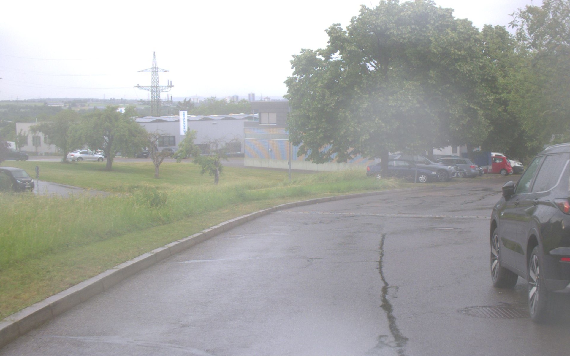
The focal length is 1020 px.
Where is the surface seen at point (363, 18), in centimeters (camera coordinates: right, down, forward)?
(384, -735, 4834)

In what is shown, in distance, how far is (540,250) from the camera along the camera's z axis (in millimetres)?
9901

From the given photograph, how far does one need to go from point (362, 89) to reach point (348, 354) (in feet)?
133

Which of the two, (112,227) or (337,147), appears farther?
(337,147)

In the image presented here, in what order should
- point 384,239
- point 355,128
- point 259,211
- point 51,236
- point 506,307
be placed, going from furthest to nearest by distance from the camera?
point 355,128
point 259,211
point 384,239
point 51,236
point 506,307

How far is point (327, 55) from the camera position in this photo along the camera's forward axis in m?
48.0

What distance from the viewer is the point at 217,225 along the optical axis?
21.2 metres

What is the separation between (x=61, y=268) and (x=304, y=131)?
36.8m

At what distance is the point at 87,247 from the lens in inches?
597

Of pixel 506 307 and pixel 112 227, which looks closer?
pixel 506 307

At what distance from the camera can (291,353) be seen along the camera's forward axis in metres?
8.23

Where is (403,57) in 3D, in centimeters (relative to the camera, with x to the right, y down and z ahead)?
(607, -587, 5143)

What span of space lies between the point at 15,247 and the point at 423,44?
38186mm

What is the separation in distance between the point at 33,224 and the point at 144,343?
7894 millimetres

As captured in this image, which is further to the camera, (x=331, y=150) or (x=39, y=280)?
(x=331, y=150)

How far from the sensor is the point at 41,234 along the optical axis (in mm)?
14249

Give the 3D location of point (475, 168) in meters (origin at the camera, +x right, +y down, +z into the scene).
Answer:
(12.89, -0.37, 68.27)

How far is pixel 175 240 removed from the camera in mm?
17013

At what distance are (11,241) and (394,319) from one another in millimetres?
5925

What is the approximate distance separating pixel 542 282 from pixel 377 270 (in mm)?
4670

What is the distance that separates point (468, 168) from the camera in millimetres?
68370

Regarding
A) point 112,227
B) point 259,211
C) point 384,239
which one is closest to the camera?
point 112,227

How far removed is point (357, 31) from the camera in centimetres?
4788
